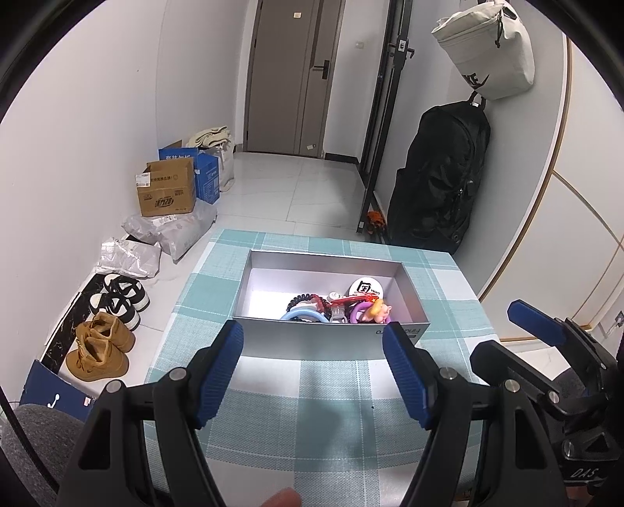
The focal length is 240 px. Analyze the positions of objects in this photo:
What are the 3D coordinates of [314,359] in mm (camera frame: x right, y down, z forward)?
(3, 94, 229)

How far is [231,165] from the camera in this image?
1.468 m

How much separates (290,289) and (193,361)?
21.5cm

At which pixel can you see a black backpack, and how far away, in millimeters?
(441, 176), 457 millimeters

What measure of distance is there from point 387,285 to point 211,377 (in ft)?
0.849

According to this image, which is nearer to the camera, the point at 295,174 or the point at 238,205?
the point at 238,205

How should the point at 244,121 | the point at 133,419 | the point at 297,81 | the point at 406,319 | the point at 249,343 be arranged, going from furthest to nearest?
the point at 244,121 → the point at 297,81 → the point at 406,319 → the point at 249,343 → the point at 133,419

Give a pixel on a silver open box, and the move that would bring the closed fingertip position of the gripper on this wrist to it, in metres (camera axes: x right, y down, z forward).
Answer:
(269, 269), offset (-0.048, -0.031, 0.143)

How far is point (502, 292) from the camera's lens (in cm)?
46.9

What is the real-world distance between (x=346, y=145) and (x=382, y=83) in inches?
32.42

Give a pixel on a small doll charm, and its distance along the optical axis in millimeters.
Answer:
(380, 312), 256 millimeters

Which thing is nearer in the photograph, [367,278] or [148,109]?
[367,278]

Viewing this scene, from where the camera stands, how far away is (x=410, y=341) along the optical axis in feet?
0.307

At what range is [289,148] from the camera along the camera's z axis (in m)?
2.278

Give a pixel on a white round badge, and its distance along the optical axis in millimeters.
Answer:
(366, 289), 285 millimeters

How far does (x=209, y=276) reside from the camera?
11.80 inches

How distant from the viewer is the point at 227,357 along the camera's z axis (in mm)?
91

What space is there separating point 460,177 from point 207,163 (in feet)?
3.866

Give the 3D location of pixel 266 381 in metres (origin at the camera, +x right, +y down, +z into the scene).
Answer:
(-0.043, 0.108, 0.206)

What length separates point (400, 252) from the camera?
1.337 ft

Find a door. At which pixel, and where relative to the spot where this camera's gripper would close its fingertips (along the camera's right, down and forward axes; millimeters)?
(289, 78), offset (-217, -1848, 1666)

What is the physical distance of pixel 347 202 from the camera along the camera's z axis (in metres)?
1.549

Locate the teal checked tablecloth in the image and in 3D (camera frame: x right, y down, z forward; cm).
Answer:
[312, 390], at (0.1, 11.6, 20.4)
